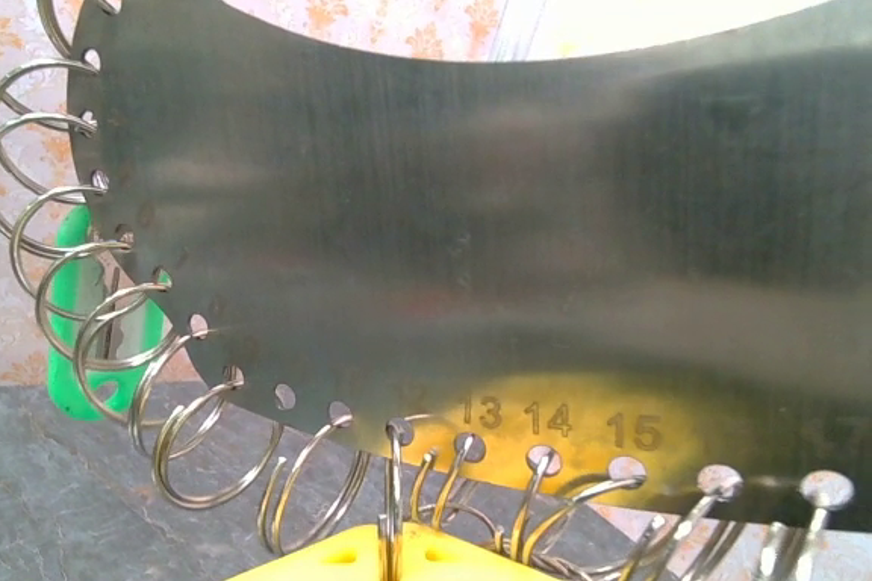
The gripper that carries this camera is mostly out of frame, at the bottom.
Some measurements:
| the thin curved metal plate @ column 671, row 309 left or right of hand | Right. |
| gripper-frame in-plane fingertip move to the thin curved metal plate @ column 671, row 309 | 3.9 cm right; 3.9 cm up. |
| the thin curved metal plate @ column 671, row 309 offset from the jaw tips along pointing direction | 0.8 cm. |
